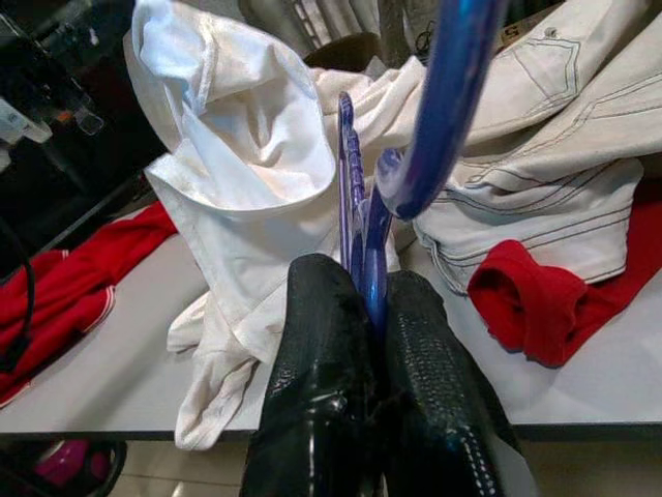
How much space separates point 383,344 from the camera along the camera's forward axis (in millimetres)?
72

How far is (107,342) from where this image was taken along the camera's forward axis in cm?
55.1

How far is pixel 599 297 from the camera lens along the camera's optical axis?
0.239m

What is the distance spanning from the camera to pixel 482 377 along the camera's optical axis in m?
0.064

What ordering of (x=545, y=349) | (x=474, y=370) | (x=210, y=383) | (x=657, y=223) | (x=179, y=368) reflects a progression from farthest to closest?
(x=179, y=368), (x=210, y=383), (x=657, y=223), (x=545, y=349), (x=474, y=370)

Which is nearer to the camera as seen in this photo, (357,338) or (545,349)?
(357,338)

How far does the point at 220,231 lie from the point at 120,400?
230 mm

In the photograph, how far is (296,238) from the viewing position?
31.9 centimetres

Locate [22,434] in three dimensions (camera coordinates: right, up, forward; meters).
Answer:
(-0.343, -0.211, 0.471)

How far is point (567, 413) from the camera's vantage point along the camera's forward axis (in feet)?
0.702

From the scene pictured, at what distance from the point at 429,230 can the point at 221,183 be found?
0.489 feet

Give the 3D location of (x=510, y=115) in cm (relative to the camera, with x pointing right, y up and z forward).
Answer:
(14.5, 10.4, 33.2)

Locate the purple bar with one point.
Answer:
(364,250)

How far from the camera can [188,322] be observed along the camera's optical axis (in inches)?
17.10

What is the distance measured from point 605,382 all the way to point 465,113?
0.734 ft

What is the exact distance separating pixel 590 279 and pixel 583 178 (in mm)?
62

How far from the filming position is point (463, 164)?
32.3cm
